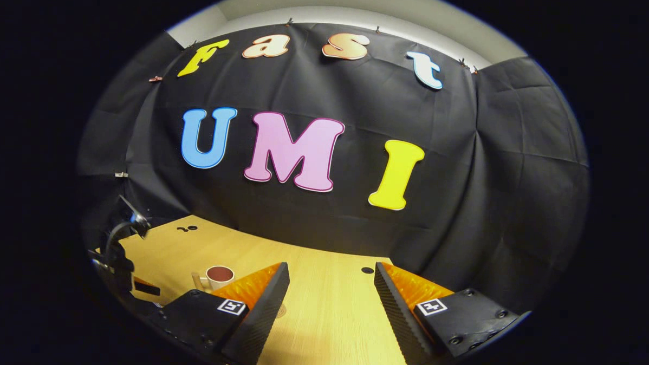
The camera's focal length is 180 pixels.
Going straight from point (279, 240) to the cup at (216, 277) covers 43.8 centimetres.
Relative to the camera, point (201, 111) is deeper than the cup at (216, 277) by 30.1 centimetres.
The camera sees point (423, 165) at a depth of 64.3 centimetres.
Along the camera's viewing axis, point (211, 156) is 65.7 centimetres out.
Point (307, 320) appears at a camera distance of 30.2 centimetres.
